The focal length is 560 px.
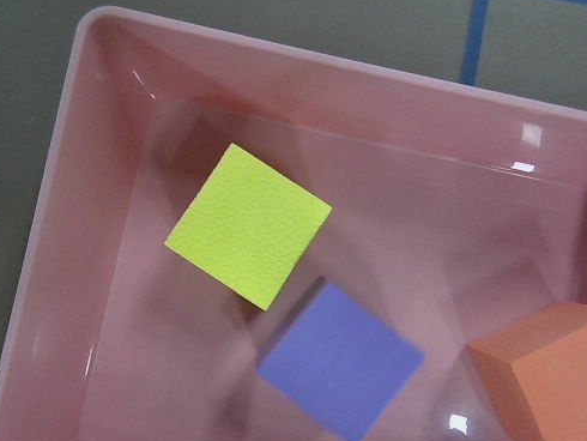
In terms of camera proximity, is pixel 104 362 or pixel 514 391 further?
pixel 104 362

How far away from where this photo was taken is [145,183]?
34.1 centimetres

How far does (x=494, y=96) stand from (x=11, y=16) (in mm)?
291

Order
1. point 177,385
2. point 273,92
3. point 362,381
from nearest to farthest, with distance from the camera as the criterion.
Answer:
1. point 362,381
2. point 273,92
3. point 177,385

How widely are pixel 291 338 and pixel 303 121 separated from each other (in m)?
0.132

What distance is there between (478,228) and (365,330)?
0.113 meters

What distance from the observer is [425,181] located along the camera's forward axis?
343 mm

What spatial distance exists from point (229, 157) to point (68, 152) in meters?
0.075

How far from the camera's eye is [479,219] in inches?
13.47

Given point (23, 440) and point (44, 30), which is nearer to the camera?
point (23, 440)

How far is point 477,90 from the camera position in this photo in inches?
9.76

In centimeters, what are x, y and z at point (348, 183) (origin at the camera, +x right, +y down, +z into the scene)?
(3.3, -2.2, 34.2)

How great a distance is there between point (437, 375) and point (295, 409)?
8.9 cm

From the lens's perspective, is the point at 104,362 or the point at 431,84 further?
the point at 104,362

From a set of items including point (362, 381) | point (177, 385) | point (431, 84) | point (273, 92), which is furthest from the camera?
point (177, 385)

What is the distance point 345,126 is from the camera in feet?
1.080

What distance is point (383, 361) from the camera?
275mm

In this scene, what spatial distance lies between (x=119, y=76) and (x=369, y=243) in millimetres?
171

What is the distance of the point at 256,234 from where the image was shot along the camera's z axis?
277 millimetres

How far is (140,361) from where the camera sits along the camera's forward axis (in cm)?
33.5

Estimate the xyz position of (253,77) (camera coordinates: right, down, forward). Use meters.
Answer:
(-0.020, -0.072, 0.283)

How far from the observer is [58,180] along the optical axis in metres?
0.248

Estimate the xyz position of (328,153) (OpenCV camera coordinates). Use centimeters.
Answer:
(2.2, -4.1, 34.3)
